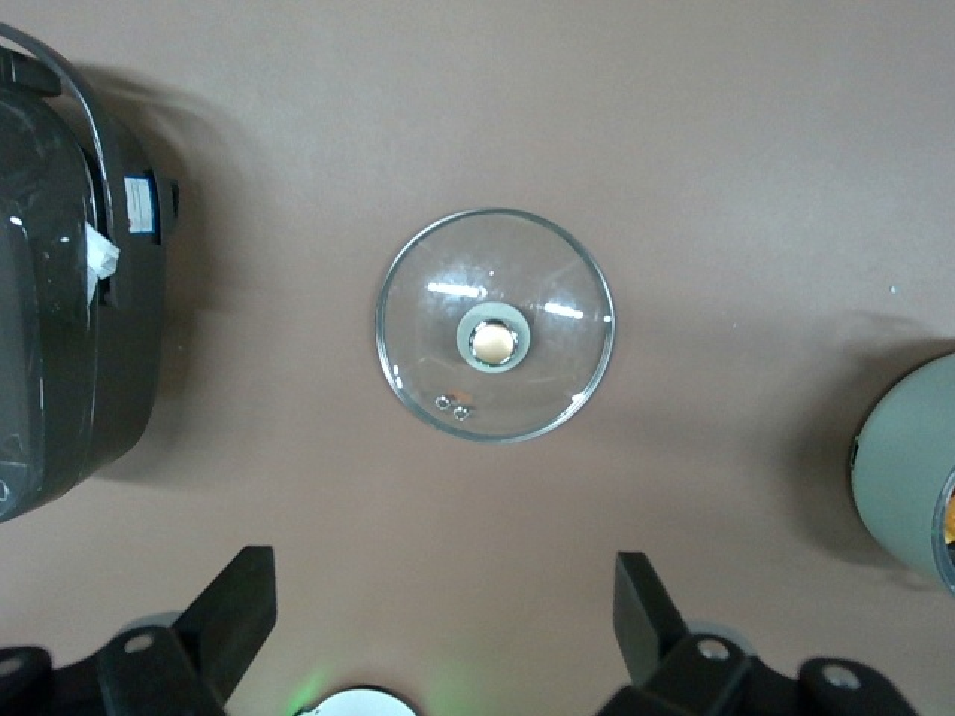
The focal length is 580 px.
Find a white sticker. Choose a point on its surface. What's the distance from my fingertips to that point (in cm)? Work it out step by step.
Where the fingertips would meet: at (445, 583), depth ≈ 16.4 cm
White sticker: at (138, 185), depth ≈ 47.4 cm
Ahead = object depth - fingertip depth = 47.4 - 16.4 = 31.0 cm
Right of the fingertips ≈ -27.4 cm
Down from the fingertips ≈ -21.0 cm
Distance = √(ahead² + right² + down²) = √(31.0² + (-27.4)² + (-21.0)²) = 46.4 cm
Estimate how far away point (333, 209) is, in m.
0.562
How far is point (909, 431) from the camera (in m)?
0.532
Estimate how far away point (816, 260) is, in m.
0.568
